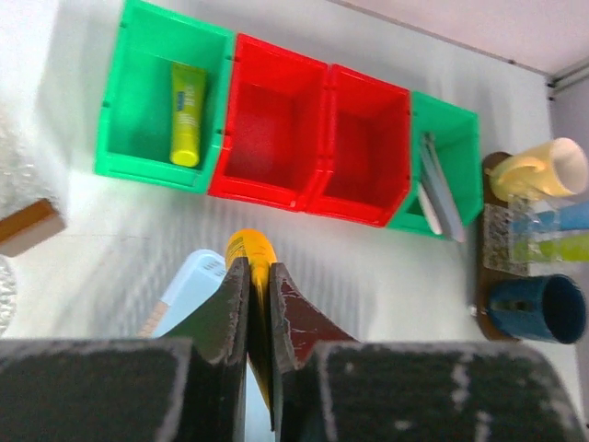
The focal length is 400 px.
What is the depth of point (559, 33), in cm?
68.2
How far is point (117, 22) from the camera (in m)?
0.479
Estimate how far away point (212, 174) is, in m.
0.435
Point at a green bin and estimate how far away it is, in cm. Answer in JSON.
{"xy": [163, 37], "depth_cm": 45.1}
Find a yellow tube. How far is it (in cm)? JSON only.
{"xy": [188, 75], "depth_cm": 48.4}
